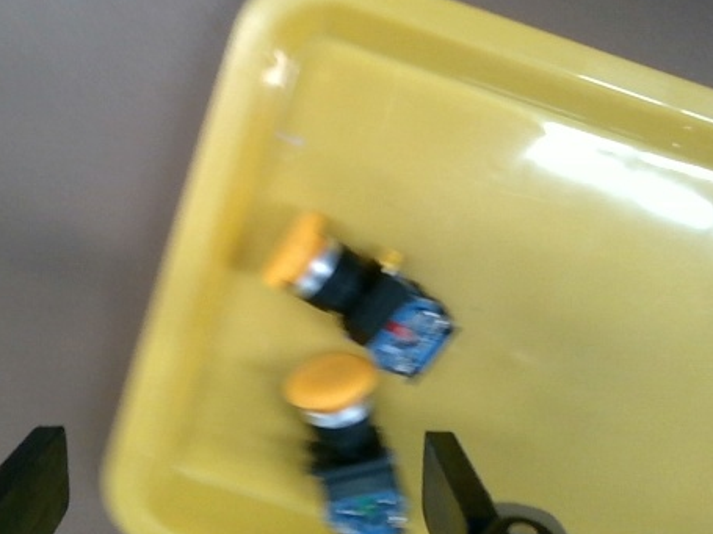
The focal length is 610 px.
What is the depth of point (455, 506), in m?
0.12
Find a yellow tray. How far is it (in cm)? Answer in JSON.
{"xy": [585, 198], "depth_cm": 27.0}
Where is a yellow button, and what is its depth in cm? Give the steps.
Pixel: (329, 384)
Edge pixels: (285, 398), (374, 368)
Size in the image = √((374 - 285)² + (398 - 368)²) = 94 px
Physical size ≈ 4.1 cm
Depth = focal length × physical size / size in the image = 610 × 4.1 / 94 = 26.6 cm
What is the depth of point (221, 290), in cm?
27.9
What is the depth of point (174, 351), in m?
0.26
